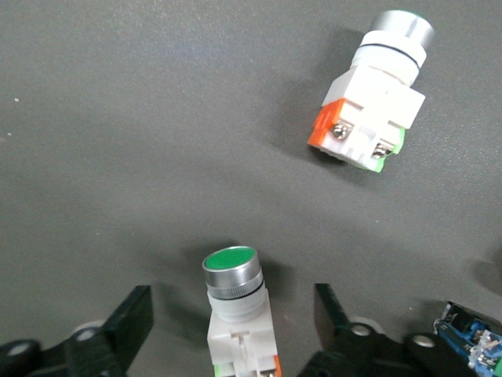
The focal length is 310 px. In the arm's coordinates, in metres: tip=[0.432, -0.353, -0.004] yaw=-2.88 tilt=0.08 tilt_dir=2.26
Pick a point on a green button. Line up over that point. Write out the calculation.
Green button: pixel (232, 257)
Spot straight below the gripper: (234, 306)
Offset right in the picture ≈ 0.001 m
Offset up in the picture ≈ 0.034 m
Picture right, in the arm's axes = (cos(yaw), sin(yaw)) = (cos(-2.88), sin(-2.88)) = (-0.966, -0.259)
Picture up, in the arm's axes = (-sin(yaw), cos(yaw)) = (0.259, -0.966)
Move = offset right × picture right + offset up × picture up = 0.001 × (-0.966, -0.259) + 0.034 × (0.259, -0.966) = (0.008, -0.033) m
Target = tip + move = (0.432, -0.353) + (0.008, -0.033) = (0.440, -0.386) m
Length of the move = √(0.008² + (-0.033)²) = 0.034 m
Lined up already (within 0.02 m)? 0.034 ≥ 0.02, so no
